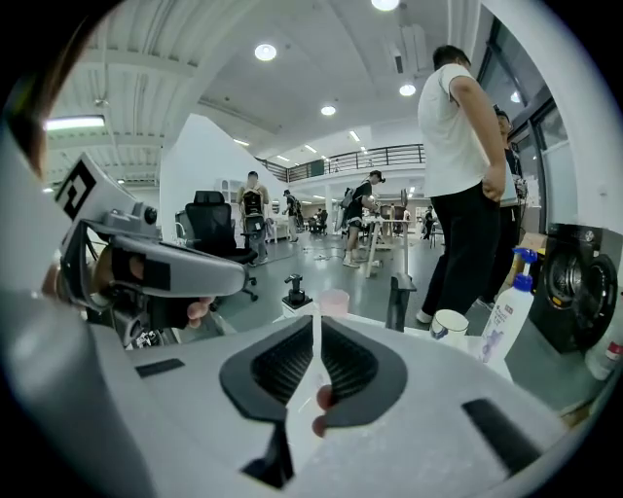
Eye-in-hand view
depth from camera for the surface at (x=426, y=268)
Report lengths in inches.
~76.1 inches
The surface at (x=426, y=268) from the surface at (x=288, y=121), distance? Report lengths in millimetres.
~7634 millimetres
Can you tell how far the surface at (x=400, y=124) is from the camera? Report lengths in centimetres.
~421.6 centimetres
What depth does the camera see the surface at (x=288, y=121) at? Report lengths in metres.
~5.504 metres
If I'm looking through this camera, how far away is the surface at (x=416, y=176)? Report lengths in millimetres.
~4376 millimetres
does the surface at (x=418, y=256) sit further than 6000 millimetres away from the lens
No
